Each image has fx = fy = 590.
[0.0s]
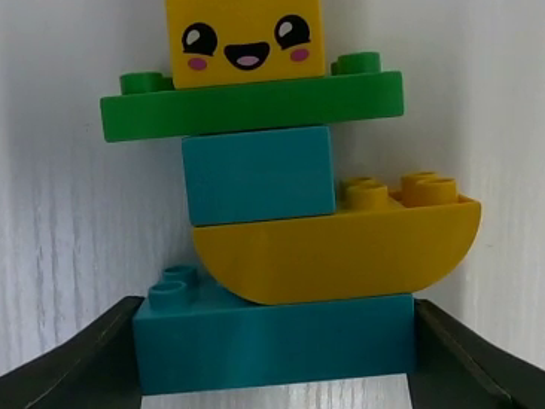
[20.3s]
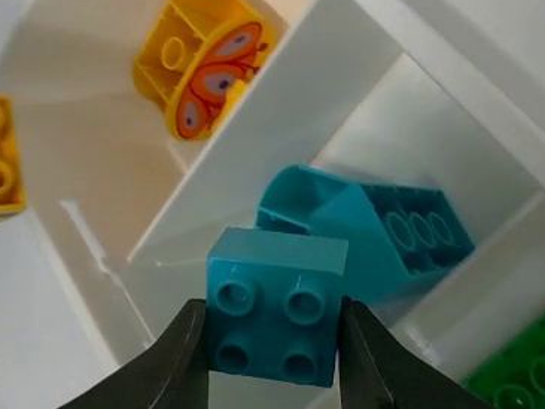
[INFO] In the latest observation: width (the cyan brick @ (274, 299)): 3.0 cm.
